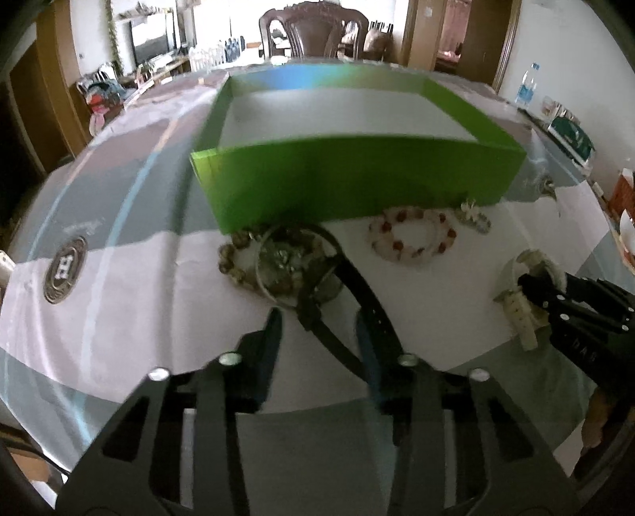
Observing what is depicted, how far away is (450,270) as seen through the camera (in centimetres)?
16.5

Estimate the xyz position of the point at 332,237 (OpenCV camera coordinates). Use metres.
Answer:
(0.009, -0.009, 0.158)

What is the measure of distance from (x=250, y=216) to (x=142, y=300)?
0.102 m

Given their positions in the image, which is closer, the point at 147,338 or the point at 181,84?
the point at 147,338

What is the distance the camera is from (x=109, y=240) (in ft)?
0.556

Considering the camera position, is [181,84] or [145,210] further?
[181,84]

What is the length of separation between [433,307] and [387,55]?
2.717 metres

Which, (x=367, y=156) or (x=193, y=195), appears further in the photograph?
(x=193, y=195)

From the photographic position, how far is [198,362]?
0.400 ft

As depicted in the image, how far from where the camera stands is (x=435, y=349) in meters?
0.131

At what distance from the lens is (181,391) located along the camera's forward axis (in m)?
0.061

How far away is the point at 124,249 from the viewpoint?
0.539ft

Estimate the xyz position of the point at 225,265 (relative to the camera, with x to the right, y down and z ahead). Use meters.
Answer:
(-0.061, 0.009, 0.154)

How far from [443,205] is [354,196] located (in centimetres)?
9.2

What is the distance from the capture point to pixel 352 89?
0.900ft

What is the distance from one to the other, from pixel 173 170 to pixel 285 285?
0.628 feet

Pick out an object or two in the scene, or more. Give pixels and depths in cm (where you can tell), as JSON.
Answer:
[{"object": "round emblem", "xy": [64, 267]}, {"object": "open green box", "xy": [356, 183], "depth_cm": 15.7}, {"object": "brown bead bracelet", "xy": [233, 262]}, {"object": "small silver ring", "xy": [474, 216]}, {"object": "black-strapped watch", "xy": [338, 293], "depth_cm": 14.8}]

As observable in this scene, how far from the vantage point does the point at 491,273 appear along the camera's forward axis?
164 millimetres
